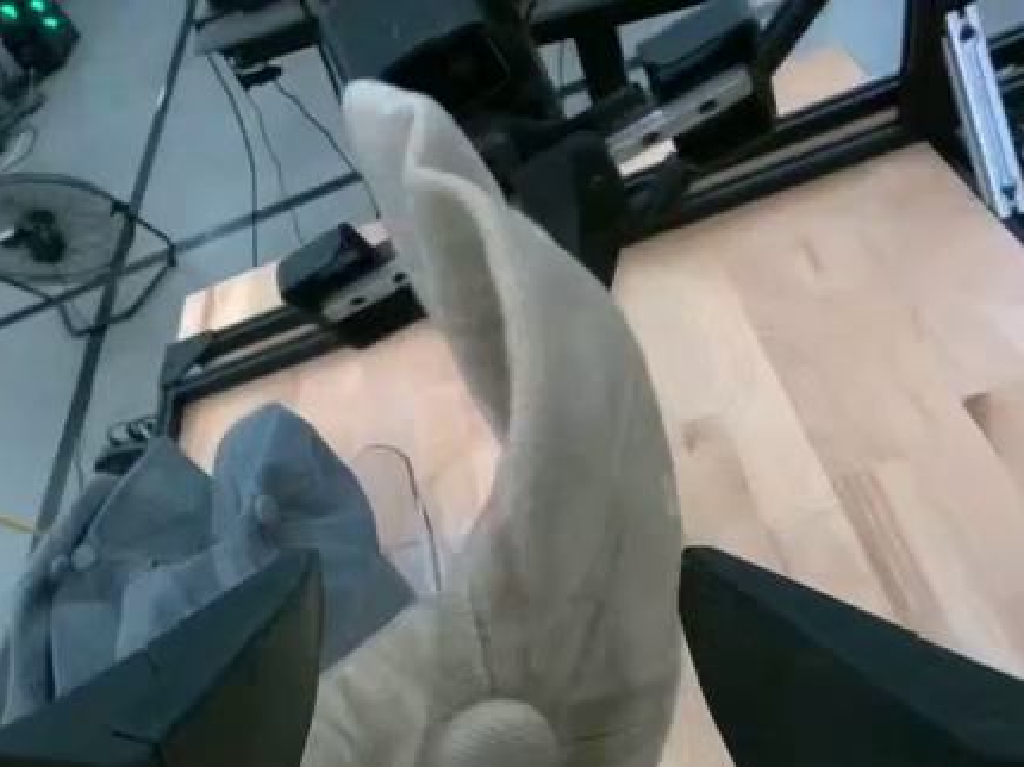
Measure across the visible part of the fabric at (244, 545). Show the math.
Physical size ≈ 20.5 cm
Edge pixels: (20, 584), (372, 523)
Size in the image = √((372 − 20)² + (584 − 523)²) = 357 px
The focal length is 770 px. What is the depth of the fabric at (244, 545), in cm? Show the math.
Distance from the camera = focal length × physical size / size in the image = 770 × 20.5 / 357 = 44.2 cm
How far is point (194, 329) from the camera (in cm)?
89.6
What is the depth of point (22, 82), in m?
4.34
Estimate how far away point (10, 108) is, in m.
4.13
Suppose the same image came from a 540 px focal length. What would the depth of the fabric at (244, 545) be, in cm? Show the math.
Distance from the camera = focal length × physical size / size in the image = 540 × 20.5 / 357 = 31.0 cm
